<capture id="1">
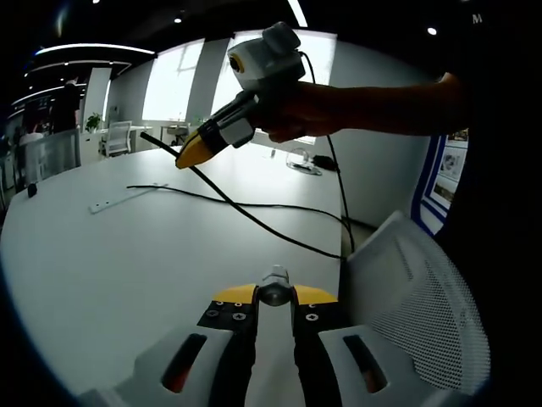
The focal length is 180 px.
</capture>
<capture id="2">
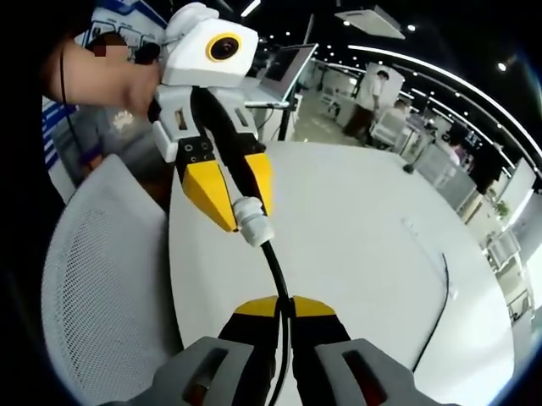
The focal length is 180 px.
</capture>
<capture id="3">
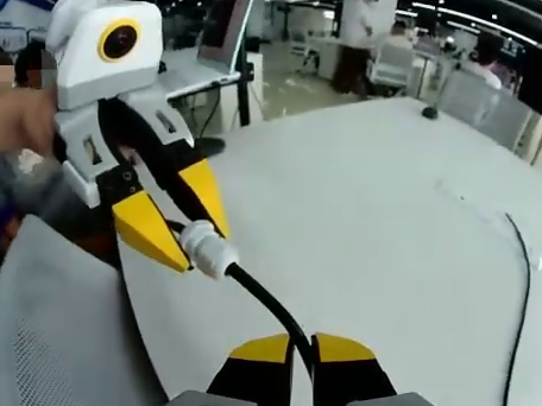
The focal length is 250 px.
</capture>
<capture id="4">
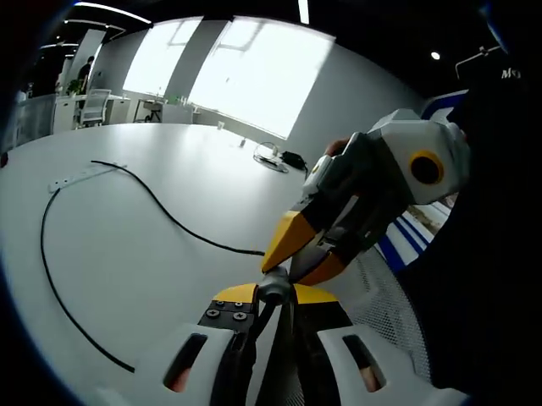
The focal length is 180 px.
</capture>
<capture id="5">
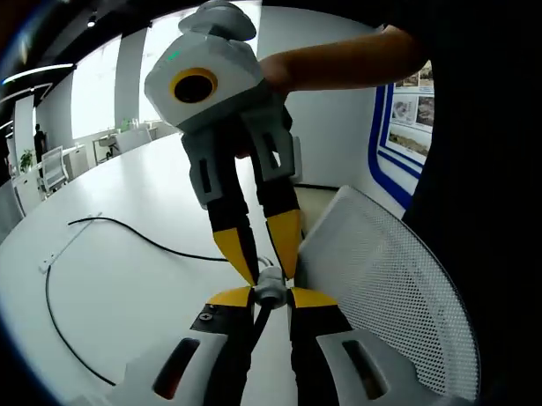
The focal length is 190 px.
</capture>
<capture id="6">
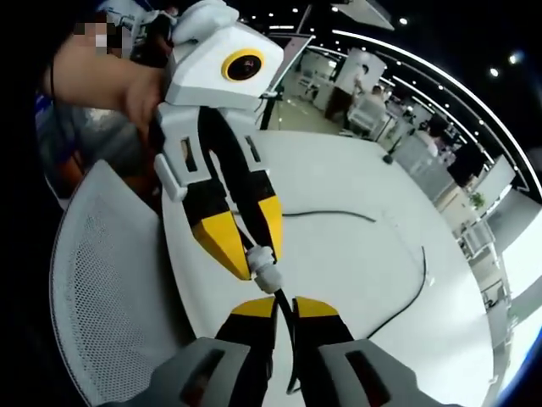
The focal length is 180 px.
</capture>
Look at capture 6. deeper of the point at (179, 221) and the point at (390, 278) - The point at (390, 278)
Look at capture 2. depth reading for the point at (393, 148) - 105.5 in
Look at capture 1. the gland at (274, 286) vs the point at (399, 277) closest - The gland at (274, 286)
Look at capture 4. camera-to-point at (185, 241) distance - 12.4 in
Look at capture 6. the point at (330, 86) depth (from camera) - 126.2 in
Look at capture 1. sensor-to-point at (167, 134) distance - 115.3 in
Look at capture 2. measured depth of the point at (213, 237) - 11.7 in
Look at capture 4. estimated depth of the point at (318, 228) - 5.0 in
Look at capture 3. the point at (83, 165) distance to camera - 4.5 in
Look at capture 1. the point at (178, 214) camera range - 15.8 in
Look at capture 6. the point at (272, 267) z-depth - 4.5 in
